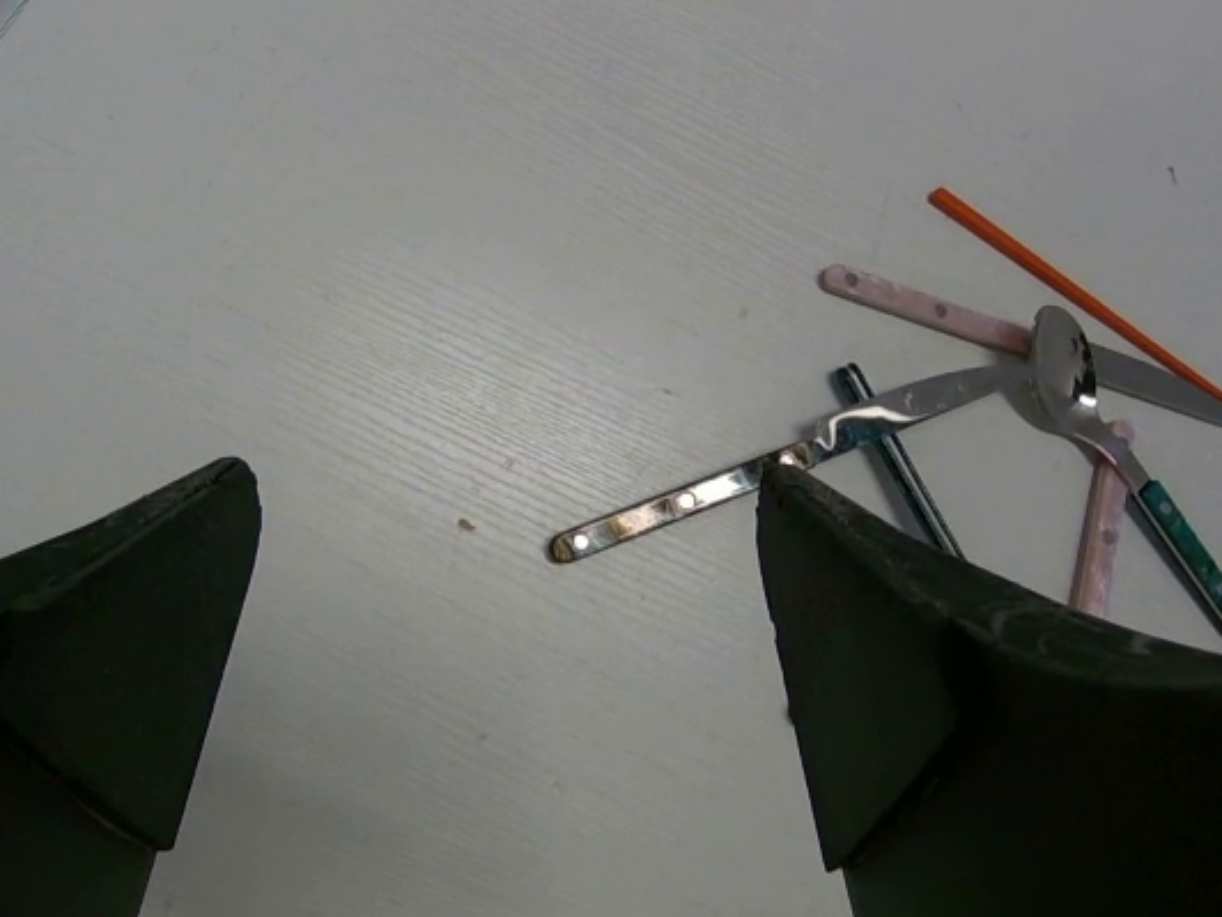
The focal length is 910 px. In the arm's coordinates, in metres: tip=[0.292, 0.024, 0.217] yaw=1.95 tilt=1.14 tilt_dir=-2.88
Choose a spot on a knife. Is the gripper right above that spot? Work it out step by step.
Knife: pixel (658, 513)
Going straight down, the gripper lands at: (394, 546)
Offset right in the image ~ 0.105 m
Offset up in the image ~ 0.015 m
Image right, in the arm's axes = (cos(yaw), sin(yaw)) = (cos(1.95), sin(1.95)) = (-0.370, 0.929)
Image up, in the arm's axes = (-sin(yaw), cos(yaw)) = (-0.929, -0.370)
Move = offset right * image right + offset up * image up = 0.105 * (-0.370, 0.929) + 0.015 * (-0.929, -0.370) = (-0.053, 0.092) m
Target = tip + move = (0.292, 0.024) + (-0.053, 0.092) = (0.239, 0.116) m
Distance to move = sqrt((-0.053)**2 + 0.092**2) = 0.106 m
Lined up (within 0.02 m)? 0.106 >= 0.02, so no
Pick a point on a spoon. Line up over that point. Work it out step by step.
Spoon: pixel (1071, 371)
Going straight down, the gripper lands at: (394, 546)
Offset right in the image ~ 0.292 m
Offset up in the image ~ 0.079 m
Image right, in the arm's axes = (cos(yaw), sin(yaw)) = (cos(1.95), sin(1.95)) = (-0.370, 0.929)
Image up, in the arm's axes = (-sin(yaw), cos(yaw)) = (-0.929, -0.370)
Move = offset right * image right + offset up * image up = 0.292 * (-0.370, 0.929) + 0.079 * (-0.929, -0.370) = (-0.181, 0.242) m
Target = tip + move = (0.292, 0.024) + (-0.181, 0.242) = (0.111, 0.266) m
Distance to move = sqrt((-0.181)**2 + 0.242**2) = 0.302 m
Lined up before moving (within 0.02 m)? 0.302 >= 0.02, so no
